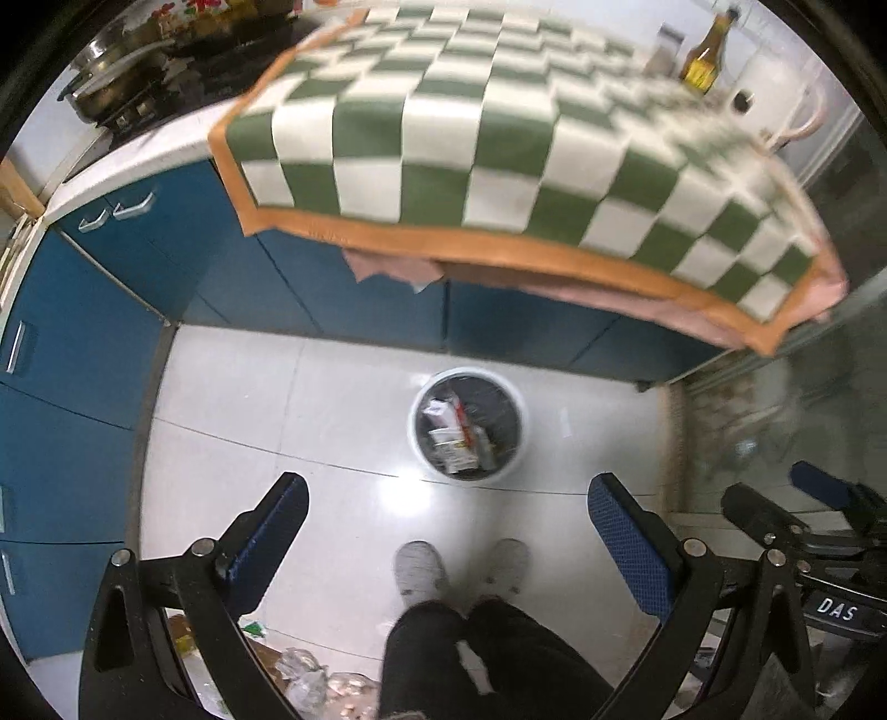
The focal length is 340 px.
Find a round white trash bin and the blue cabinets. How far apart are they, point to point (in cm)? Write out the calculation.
Round white trash bin: at (416, 442), depth ≈ 67.2 cm
Blue cabinets: at (360, 293), depth ≈ 61.0 cm
Gap across the image ≈ 30.2 cm
Depth gap = 67.2 - 61.0 = 6.2 cm
Total distance = sqrt(gap across the image^2 + depth gap^2) = sqrt(30.2^2 + 6.2^2) = 30.8 cm
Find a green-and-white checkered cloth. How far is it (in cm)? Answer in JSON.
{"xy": [472, 121], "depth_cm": 25.3}
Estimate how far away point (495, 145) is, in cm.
27.2
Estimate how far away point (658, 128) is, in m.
0.24
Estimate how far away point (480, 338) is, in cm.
72.8
